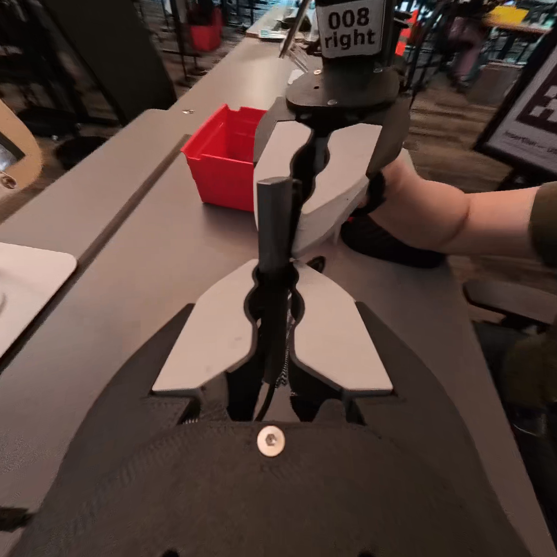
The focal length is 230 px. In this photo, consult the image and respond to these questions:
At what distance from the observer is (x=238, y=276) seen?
11.0 centimetres

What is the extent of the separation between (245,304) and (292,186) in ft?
0.176

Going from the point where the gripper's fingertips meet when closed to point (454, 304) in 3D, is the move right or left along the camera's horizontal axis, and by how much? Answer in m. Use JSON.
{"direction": "right", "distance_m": 0.276}

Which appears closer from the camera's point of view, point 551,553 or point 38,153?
point 551,553

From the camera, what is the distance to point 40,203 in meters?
0.416

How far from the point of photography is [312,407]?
265mm

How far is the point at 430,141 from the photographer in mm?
2341

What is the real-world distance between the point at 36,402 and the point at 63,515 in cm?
30.6

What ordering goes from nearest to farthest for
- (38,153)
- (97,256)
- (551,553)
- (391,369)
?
(391,369) < (551,553) < (38,153) < (97,256)

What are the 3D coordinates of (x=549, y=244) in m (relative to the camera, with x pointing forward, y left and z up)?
(0.289, -0.334, 0.042)

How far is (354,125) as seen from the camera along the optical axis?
14.3 cm

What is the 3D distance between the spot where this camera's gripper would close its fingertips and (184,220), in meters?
0.339

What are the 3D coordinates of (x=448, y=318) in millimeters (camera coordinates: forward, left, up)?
(351, -255, -59)

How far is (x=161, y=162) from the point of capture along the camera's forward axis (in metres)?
0.524

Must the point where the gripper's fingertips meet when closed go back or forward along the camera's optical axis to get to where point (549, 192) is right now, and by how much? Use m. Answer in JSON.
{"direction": "forward", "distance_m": 0.139}

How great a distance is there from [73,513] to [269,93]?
115.2cm

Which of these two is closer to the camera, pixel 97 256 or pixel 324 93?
pixel 324 93

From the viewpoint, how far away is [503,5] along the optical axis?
3054mm

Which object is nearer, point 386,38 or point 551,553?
point 386,38

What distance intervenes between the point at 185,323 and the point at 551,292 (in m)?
2.014

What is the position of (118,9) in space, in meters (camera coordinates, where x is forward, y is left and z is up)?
(0.751, 0.515, 0.866)

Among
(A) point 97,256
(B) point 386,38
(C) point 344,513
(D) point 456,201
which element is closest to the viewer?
(C) point 344,513

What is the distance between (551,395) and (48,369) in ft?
2.092

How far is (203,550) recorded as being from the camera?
37 mm

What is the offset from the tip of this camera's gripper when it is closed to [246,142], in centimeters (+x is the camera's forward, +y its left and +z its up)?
(38.7, 7.2, 30.1)

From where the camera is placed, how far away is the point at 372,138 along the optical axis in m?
0.130

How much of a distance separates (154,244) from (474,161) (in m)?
2.888
